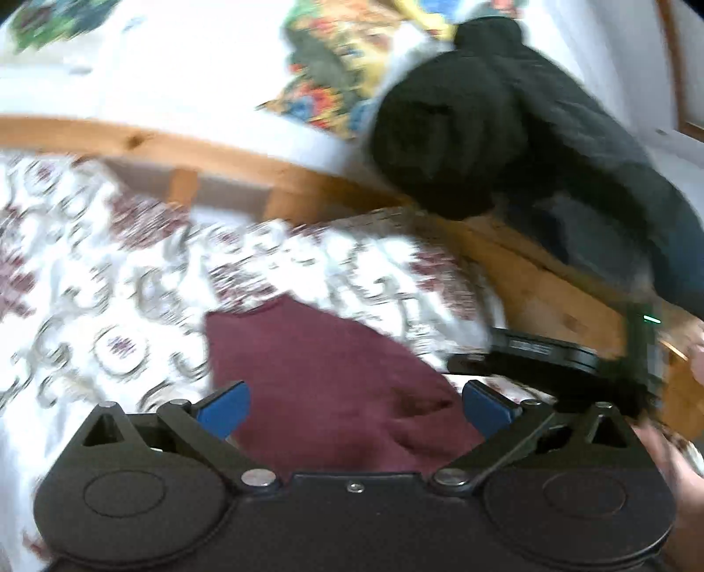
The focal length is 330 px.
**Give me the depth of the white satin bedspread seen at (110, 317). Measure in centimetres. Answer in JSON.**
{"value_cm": 27.2}

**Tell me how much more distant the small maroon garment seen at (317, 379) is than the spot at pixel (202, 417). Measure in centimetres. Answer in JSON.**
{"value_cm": 22.8}

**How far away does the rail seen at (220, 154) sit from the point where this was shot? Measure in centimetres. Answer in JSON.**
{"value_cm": 48.5}

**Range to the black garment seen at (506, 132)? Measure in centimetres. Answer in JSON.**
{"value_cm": 40.4}

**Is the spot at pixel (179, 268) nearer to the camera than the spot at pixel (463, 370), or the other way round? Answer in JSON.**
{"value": "spot at pixel (463, 370)"}

